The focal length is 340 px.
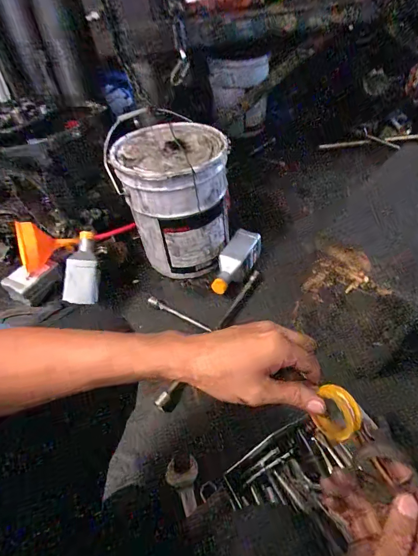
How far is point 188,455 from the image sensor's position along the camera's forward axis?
2.263 ft

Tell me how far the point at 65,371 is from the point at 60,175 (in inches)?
36.09

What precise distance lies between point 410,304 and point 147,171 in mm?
723

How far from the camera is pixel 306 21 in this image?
99.9 centimetres

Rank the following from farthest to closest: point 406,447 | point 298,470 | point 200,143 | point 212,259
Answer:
point 212,259 > point 200,143 > point 406,447 > point 298,470

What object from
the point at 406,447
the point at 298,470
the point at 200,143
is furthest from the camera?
the point at 200,143

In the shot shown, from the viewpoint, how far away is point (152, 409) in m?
0.771

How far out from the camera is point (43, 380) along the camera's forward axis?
0.311 m

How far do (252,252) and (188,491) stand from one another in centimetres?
62.3

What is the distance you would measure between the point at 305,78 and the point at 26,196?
40.07 inches

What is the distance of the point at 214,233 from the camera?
965 millimetres

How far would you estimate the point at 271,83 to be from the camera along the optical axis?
115.3 centimetres

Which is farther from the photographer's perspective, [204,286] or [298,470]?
[204,286]

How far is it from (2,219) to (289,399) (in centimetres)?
118.4

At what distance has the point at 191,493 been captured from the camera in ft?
2.127

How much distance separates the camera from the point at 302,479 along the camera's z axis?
0.583 meters

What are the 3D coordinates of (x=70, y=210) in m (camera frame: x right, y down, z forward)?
(-0.457, -0.227, 1.156)

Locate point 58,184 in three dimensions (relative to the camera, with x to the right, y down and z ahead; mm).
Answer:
(-469, -296, 1085)

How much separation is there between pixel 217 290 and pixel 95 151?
559 millimetres

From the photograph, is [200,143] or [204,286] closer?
[200,143]

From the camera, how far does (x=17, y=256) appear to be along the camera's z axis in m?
1.157

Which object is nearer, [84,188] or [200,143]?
[200,143]

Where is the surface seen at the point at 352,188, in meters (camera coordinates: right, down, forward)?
(0.485, -0.303, 1.087)
